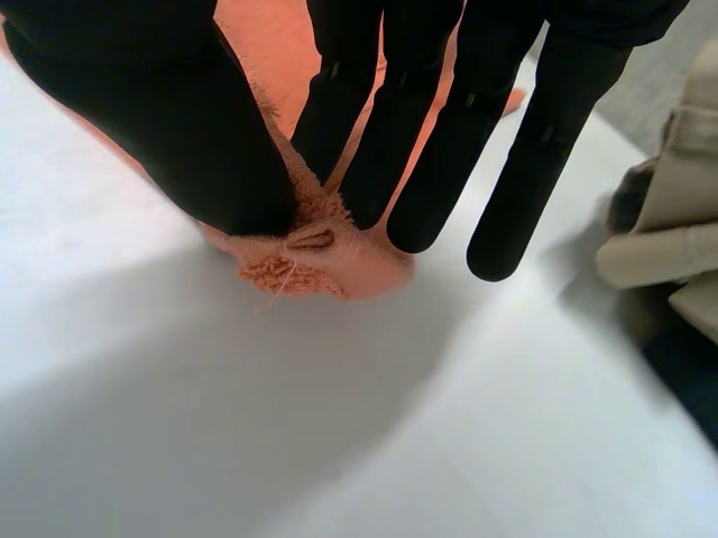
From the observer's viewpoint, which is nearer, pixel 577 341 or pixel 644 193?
pixel 577 341

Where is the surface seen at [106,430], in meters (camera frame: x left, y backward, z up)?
(0.056, -0.099, -0.037)

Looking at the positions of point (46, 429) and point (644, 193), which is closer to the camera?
point (46, 429)

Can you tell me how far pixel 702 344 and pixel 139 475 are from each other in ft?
0.748

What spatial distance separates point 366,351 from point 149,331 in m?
0.064

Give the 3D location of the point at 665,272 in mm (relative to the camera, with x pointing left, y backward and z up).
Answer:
(-120, -169, -3)

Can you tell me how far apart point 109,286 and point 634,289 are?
0.265 m

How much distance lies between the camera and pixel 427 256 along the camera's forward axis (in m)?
0.188

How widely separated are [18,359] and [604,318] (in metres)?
0.234

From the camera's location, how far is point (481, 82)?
120mm

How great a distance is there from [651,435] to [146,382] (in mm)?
192

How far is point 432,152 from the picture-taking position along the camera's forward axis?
129 mm

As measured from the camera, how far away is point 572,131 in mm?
117

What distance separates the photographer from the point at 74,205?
0.129 m

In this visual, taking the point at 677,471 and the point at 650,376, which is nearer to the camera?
the point at 677,471

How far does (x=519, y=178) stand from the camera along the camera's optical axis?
121mm

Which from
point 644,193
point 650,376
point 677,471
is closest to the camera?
point 677,471

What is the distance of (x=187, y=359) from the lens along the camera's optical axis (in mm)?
116

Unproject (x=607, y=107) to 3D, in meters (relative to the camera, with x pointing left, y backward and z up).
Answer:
(-0.311, -0.540, 0.196)

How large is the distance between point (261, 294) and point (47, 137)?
8.5 cm

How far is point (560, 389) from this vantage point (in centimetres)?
17.3

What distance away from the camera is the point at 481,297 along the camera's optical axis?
187mm

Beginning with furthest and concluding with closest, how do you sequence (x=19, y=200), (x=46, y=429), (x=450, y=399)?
(x=450, y=399)
(x=19, y=200)
(x=46, y=429)
